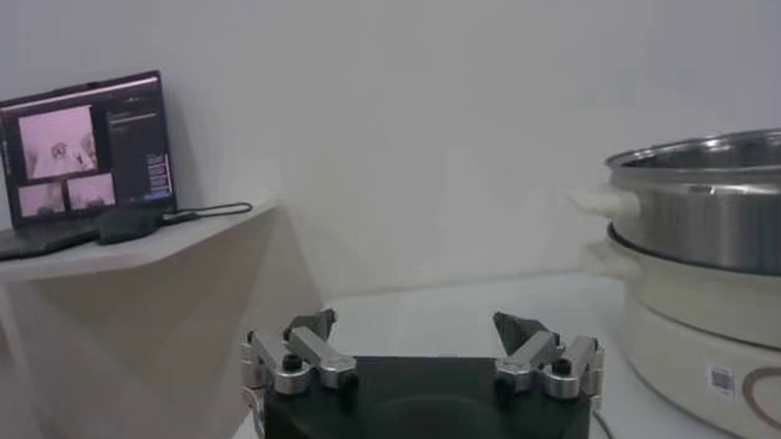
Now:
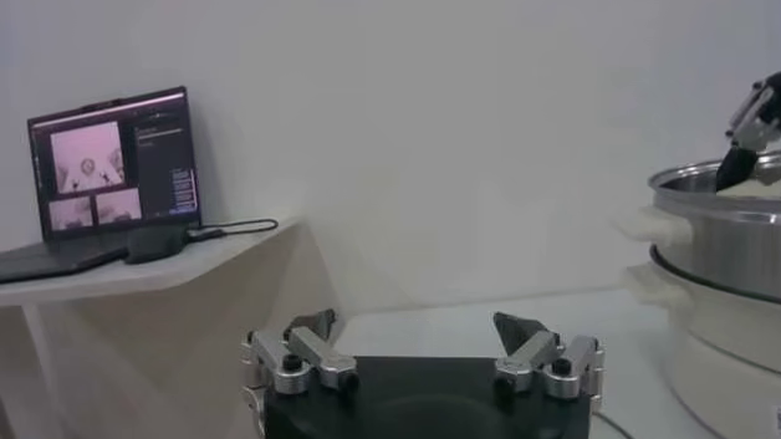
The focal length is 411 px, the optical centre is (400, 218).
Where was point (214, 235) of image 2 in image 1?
[188, 218]
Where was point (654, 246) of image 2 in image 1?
[611, 224]
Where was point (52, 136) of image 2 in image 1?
[21, 120]
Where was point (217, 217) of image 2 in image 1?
[192, 201]
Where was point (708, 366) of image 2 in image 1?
[656, 333]
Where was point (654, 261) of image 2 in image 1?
[609, 237]
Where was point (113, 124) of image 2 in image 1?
[85, 109]
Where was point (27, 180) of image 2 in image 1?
out of view
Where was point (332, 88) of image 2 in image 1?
[307, 73]
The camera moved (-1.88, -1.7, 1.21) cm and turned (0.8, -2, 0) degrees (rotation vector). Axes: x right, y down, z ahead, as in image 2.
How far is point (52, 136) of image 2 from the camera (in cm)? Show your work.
Match in image 1: (21, 120)
Lens distortion: small
With the camera's turn undone = (21, 120) rotated by (-0.8, 2, 0) degrees = (48, 129)
Shift in y = 129 − 136 = -7 px, too small to triangulate
Estimated depth ≈ 79.7 cm
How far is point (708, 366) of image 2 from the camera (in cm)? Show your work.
Match in image 1: (656, 333)
Lens distortion: small
With the camera's turn undone = (656, 333) rotated by (-0.8, 2, 0) degrees = (677, 342)
Shift in x = 677 − 708 = -31 px
Pixels from centre = 677 − 400 = 277 px
Depth = (focal length × move right − pixels from centre × move ahead) ÷ shift = (411 × (-1.88) − 277 × 1.21) ÷ (-31) = (-772.68 − 335.17) ÷ (-31) = -1107.85 ÷ (-31) = 35.7 cm
